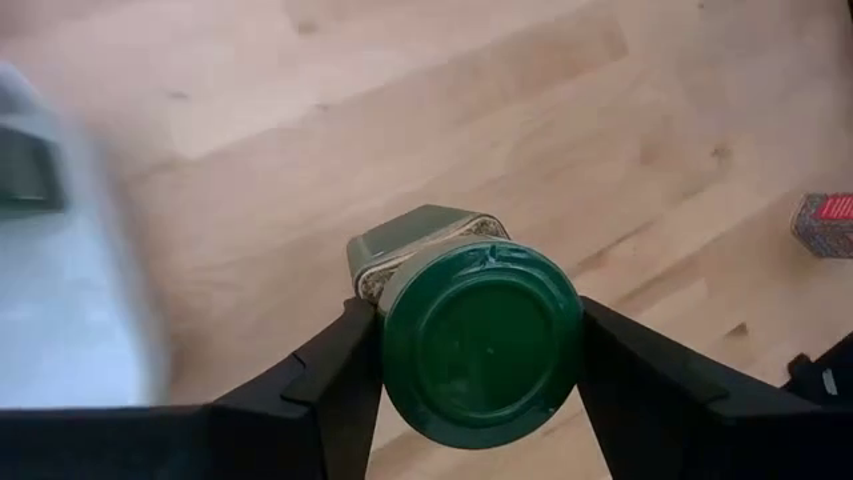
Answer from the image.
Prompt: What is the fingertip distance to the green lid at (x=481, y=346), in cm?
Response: 2.1 cm

